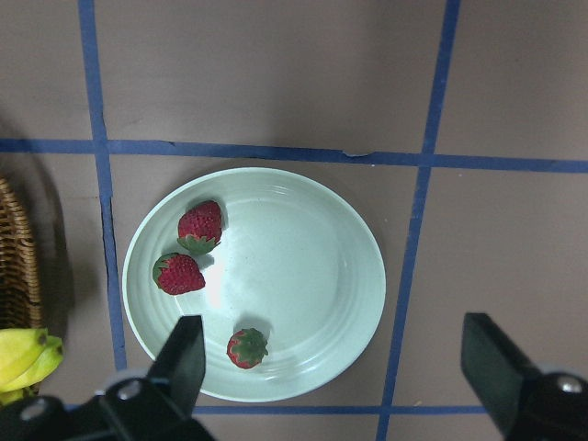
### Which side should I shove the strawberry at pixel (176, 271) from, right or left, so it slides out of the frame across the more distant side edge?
left

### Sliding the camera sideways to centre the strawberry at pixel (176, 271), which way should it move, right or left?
left

